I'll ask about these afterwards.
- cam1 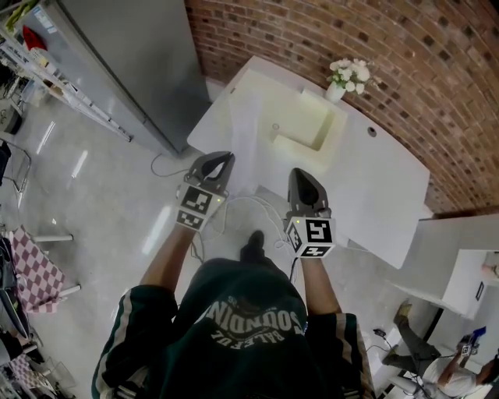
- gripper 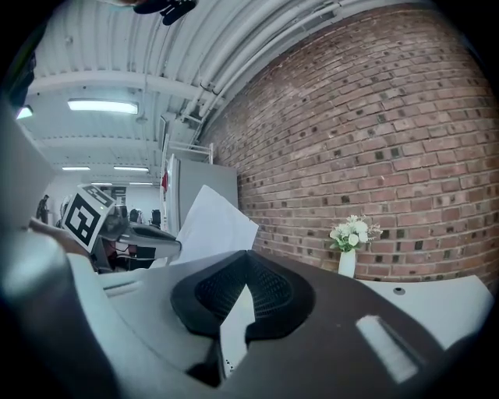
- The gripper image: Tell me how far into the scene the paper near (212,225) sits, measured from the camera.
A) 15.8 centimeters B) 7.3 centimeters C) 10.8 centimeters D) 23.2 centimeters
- D)
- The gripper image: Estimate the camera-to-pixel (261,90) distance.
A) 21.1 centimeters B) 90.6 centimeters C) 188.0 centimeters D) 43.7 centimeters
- B)
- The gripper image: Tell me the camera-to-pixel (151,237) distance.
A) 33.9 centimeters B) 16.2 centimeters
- B)
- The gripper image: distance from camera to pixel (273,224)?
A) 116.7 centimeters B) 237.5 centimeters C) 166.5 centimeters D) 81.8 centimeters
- D)
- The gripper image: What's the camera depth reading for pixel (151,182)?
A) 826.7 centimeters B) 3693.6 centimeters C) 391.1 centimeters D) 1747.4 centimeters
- C)
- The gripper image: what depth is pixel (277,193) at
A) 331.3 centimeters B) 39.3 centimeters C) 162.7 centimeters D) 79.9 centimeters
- D)
